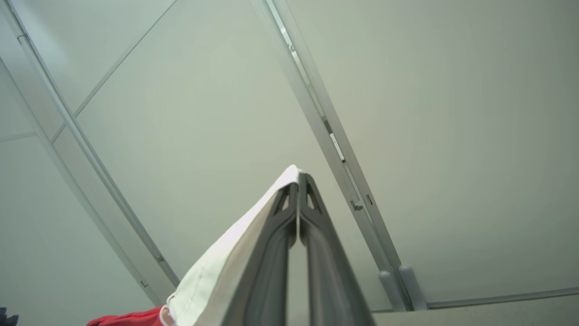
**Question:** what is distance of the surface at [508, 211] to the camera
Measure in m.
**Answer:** 0.48 m.

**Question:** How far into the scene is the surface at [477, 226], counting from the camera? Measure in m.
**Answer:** 0.51 m.

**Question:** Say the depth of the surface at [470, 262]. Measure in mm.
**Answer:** 549 mm.

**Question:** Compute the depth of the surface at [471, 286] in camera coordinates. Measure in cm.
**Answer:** 57 cm.

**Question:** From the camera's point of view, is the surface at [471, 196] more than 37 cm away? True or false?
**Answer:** True.

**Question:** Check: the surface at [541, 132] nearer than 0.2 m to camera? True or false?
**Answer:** False.

